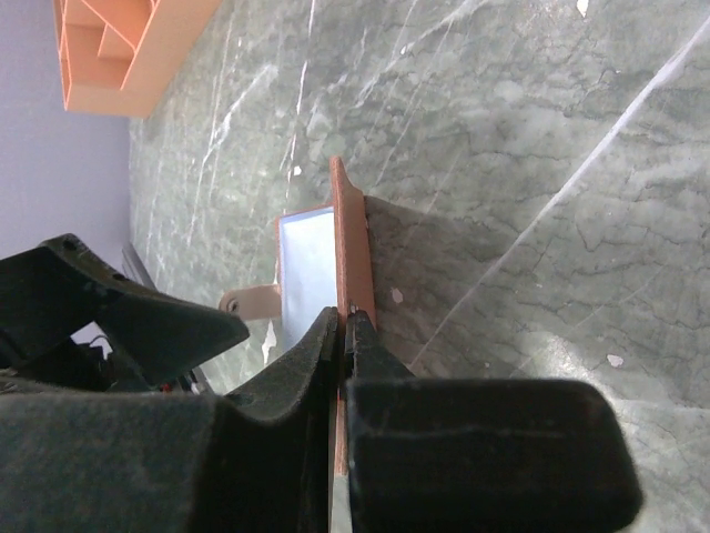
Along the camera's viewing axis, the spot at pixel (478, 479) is 1.2in out.
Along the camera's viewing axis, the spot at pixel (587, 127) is 5.2in out.
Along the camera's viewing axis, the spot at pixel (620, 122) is 4.9in out.
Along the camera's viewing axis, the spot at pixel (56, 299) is 9.1in out.
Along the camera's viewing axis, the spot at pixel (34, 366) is 8.4in out.
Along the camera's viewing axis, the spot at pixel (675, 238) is 4.6in out.
